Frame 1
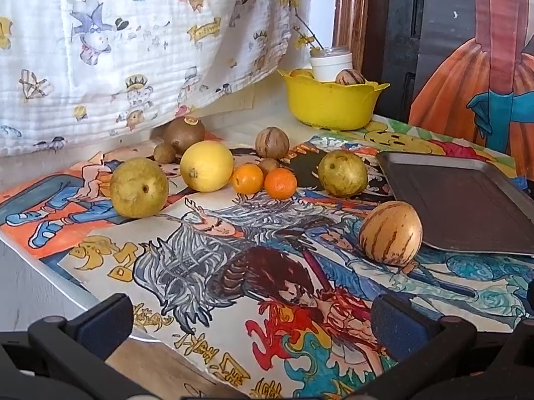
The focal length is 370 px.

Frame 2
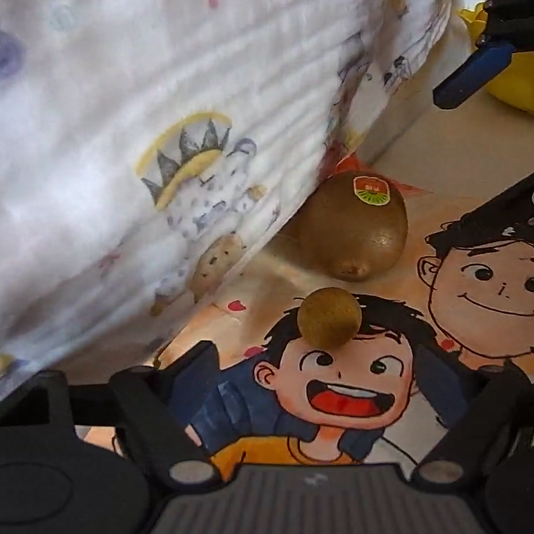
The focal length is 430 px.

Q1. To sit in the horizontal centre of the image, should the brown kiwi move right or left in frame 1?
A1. Right.

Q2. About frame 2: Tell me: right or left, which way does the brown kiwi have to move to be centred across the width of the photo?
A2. Left.

